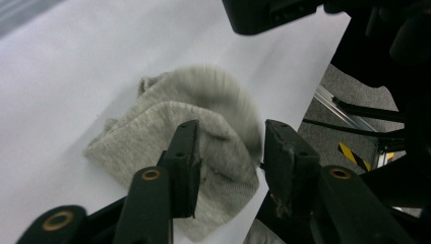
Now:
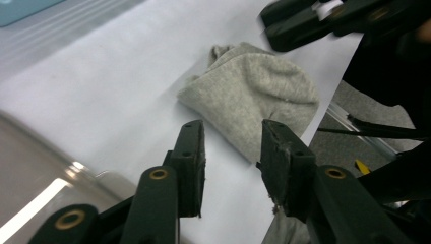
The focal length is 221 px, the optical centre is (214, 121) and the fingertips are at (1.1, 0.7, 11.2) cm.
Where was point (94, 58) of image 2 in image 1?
out of view
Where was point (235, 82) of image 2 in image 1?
[154, 141]
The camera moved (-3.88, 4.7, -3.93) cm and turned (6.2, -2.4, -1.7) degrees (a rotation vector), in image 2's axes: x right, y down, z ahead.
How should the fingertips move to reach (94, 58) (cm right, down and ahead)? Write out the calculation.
In image 1: out of view, so can't triangulate
Estimated depth ≈ 16.2 cm
Right of the camera = (x − centre x) × depth ÷ focal length = (94 − 214) × 16.2 ÷ 221 = -8.8 cm
Down from the camera = (y − centre y) × depth ÷ focal length = (58 − 121) × 16.2 ÷ 221 = -4.6 cm
From the fingertips = (right, down, depth) − fingertips = (-8.8, -4.6, 16.2) − (1.1, 0.7, 11.2) = (-9.9, -5.3, 5.0) cm
Between the fingers? no
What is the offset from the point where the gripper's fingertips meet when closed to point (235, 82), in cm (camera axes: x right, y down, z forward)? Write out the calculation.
In image 1: (154, 141)
Lens distortion: small
Corrected for the turn = (154, 141) rotated by (-6.2, 2.4, 1.7) degrees = (162, 163)
Parallax in y = 163 − 82 = 81 px
Pixels from centre = 163 − 121 = 42 px
Depth = (focal length × move down − pixels from centre × move ahead) ÷ parallax = (221 × 4.7 − 42 × (-3.93)) ÷ 81 = (1038.7 − (-165.06)) ÷ 81 = 1203.76 ÷ 81 = 14.9 cm
Right of the camera = (x − centre x) × depth ÷ focal length = (235 − 214) × 14.9 ÷ 221 = 1.4 cm
Down from the camera = (y − centre y) × depth ÷ focal length = (82 − 121) × 14.9 ÷ 221 = -2.6 cm
From the fingertips = (right, down, depth) − fingertips = (1.4, -2.6, 14.9) − (1.1, 0.7, 11.2) = (0.3, -3.3, 3.7) cm
Between the fingers? no
